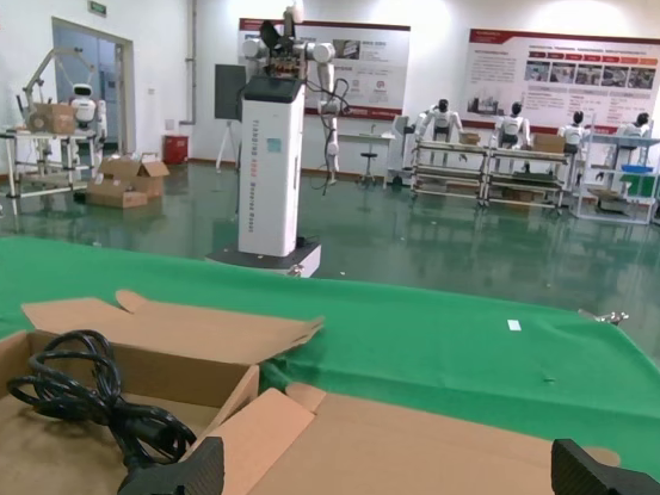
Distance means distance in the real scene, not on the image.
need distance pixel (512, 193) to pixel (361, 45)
Close to 2.91m.

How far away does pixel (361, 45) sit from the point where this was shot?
6.50m.

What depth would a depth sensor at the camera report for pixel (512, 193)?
The depth is 6.06m.

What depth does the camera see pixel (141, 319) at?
About 0.63m from the camera.

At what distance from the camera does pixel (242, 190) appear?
Its depth is about 2.56m.

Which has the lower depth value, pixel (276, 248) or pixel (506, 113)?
I'd say pixel (276, 248).

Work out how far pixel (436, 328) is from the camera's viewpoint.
Close to 0.66m.

